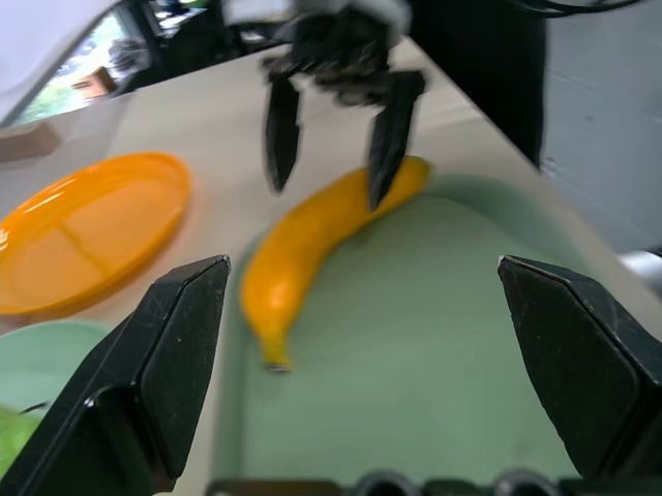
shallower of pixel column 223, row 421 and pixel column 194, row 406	pixel column 194, row 406
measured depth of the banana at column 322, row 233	24.5 centimetres
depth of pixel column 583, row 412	7.1 centimetres
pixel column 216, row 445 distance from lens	19.7 centimetres
